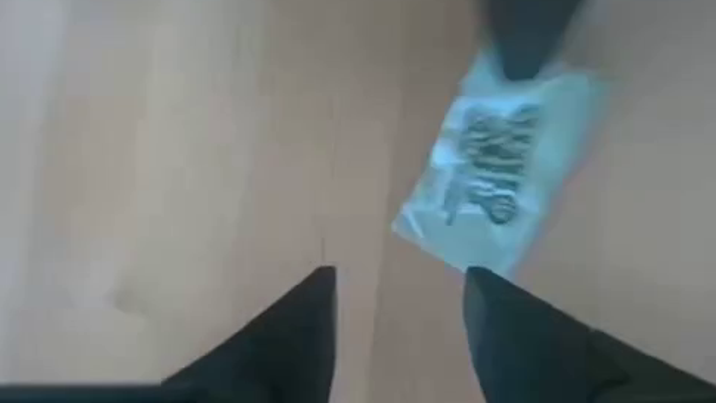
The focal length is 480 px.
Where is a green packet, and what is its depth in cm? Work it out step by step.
Pixel: (518, 124)
Edge pixels: (441, 130), (559, 188)
Size in the image = sqrt((559 - 441)^2 + (188 - 130)^2) = 131 px
True size: about 3.5 cm
Distance = focal length * true size / size in the image = 480 * 3.5 / 131 = 12.8 cm
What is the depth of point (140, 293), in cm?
16.0
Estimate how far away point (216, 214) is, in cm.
15.6
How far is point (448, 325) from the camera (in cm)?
13.1
